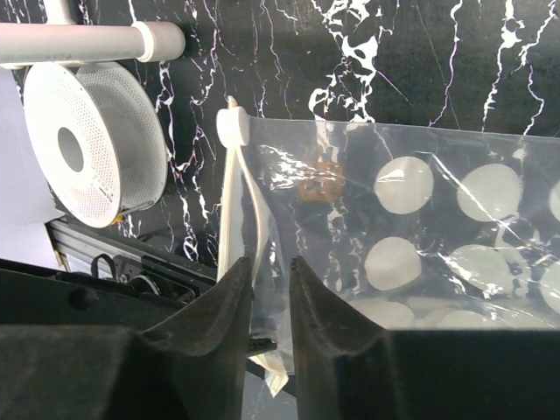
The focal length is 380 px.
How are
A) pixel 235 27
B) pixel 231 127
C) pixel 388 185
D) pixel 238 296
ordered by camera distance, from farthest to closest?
pixel 235 27, pixel 388 185, pixel 231 127, pixel 238 296

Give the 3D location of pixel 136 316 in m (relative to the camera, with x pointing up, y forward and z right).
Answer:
(-0.041, 0.146, -0.056)

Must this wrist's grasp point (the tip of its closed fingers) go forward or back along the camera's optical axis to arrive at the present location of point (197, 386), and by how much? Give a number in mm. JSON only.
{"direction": "back", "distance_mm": 96}

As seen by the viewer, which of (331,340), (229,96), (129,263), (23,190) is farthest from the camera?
(23,190)

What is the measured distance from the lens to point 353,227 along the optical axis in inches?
12.92

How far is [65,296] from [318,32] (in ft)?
0.819

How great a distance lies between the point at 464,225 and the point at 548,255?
0.174 ft

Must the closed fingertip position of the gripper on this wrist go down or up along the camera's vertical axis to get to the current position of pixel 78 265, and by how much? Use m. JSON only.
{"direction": "down", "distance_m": 0.089}

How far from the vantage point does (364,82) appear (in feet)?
0.922

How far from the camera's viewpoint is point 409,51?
25.6 cm

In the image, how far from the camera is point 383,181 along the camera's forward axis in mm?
297

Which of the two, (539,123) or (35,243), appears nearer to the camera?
(539,123)

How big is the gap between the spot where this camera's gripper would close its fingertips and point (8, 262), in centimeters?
10.5

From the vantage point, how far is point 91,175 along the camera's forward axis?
435 mm

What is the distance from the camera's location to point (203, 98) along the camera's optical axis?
38.1 centimetres

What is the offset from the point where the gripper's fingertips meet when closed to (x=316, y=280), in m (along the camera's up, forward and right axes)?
(-0.001, -0.032, 0.015)

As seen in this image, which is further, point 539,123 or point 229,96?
point 229,96

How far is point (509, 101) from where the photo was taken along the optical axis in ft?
0.765

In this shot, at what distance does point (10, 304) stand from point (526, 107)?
27.7 centimetres

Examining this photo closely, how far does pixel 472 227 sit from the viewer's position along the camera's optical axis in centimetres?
26.7

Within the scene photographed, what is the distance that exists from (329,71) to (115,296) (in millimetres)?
228

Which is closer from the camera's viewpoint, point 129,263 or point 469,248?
point 469,248

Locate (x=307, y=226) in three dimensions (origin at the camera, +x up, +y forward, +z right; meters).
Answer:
(-0.015, 0.359, 0.026)

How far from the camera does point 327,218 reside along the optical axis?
343mm

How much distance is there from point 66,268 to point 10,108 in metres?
0.324

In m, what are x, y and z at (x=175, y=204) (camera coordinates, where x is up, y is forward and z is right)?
(0.007, 0.472, -0.130)
